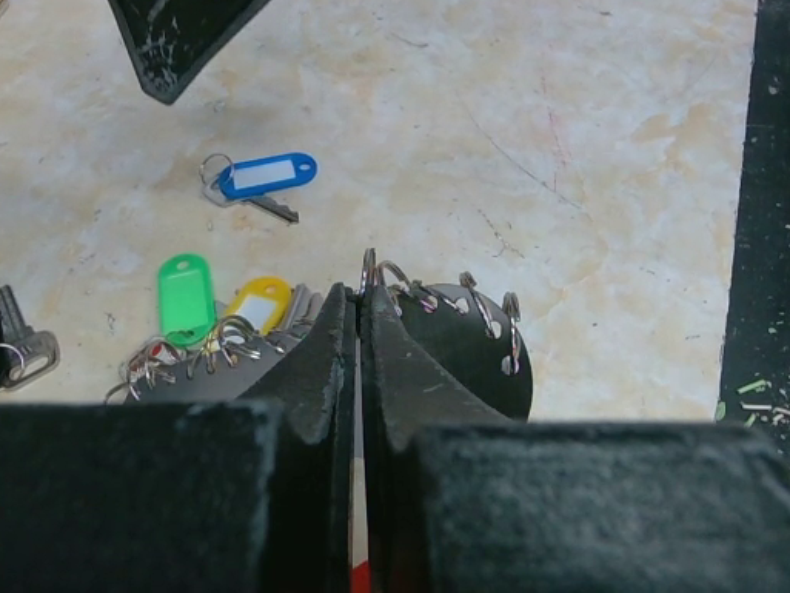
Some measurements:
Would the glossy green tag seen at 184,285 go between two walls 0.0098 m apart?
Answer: no
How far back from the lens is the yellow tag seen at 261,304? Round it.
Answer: about 0.25 m
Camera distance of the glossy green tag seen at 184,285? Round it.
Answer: about 0.25 m
